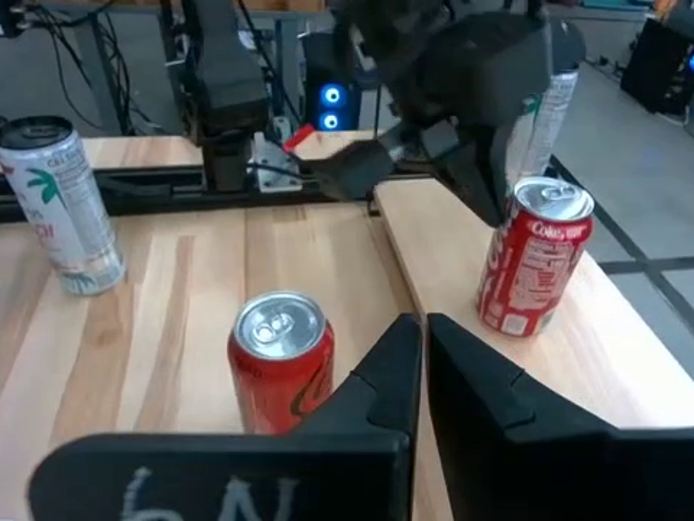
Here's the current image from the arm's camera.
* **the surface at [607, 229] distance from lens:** 196.2 centimetres
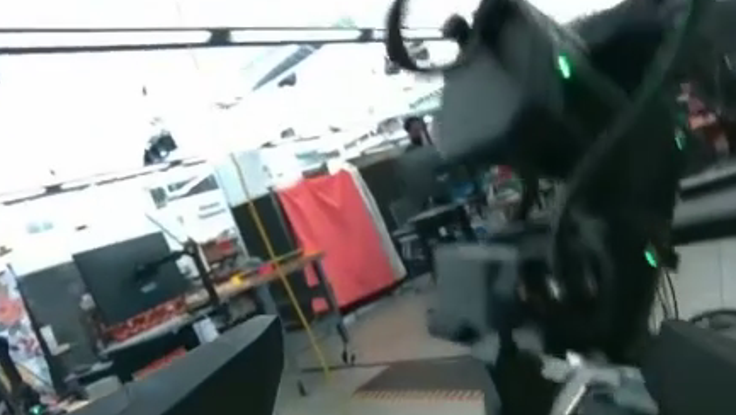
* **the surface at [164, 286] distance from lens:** 339.2 centimetres
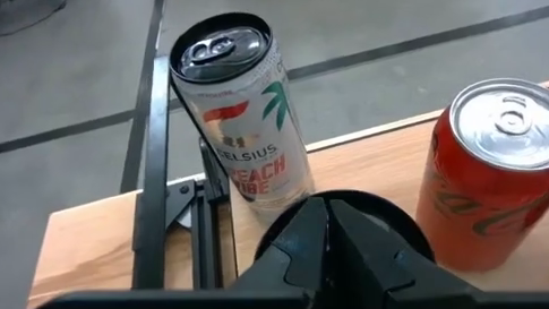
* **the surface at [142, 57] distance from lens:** 205.9 centimetres
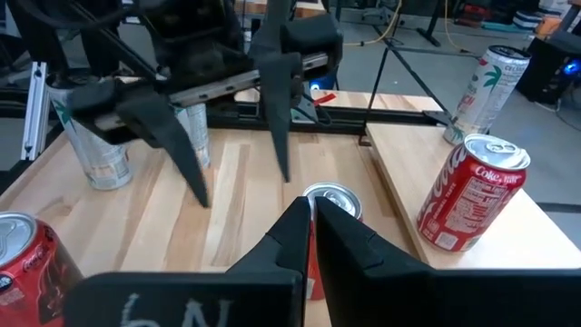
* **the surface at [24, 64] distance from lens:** 234.6 centimetres
